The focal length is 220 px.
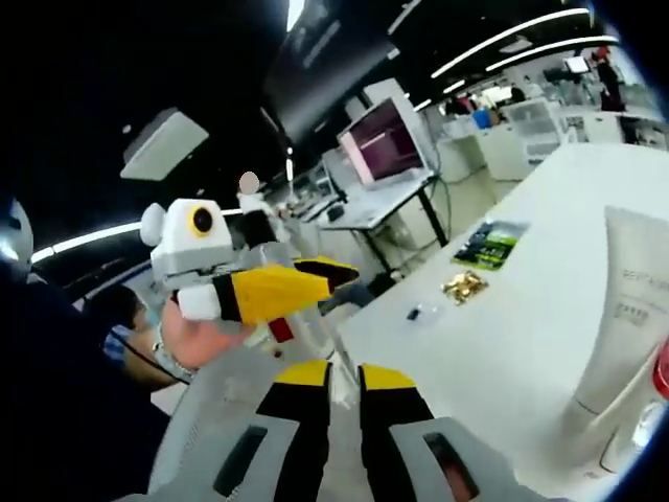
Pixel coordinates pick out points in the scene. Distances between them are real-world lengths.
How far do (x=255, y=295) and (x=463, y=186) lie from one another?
353.0 centimetres

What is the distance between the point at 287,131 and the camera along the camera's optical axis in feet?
2.543

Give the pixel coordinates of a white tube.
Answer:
(622, 314)

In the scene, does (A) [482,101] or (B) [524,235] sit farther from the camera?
(A) [482,101]

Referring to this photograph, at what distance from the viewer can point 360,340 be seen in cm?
36.8

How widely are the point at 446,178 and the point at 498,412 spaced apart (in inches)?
143.75

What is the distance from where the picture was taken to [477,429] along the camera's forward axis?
140 mm

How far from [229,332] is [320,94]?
0.694 m

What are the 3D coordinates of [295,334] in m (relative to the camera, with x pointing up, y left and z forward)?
(-0.042, 0.031, 0.122)

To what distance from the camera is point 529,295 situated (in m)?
0.225

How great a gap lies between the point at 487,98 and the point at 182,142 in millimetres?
5597

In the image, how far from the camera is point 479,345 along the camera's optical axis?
0.224 meters

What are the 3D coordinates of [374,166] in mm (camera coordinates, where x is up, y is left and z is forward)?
(323, -91, 700)

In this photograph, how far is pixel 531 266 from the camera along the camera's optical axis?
258 millimetres

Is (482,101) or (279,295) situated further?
(482,101)

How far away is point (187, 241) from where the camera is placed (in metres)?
0.144

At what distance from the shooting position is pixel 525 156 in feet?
4.247
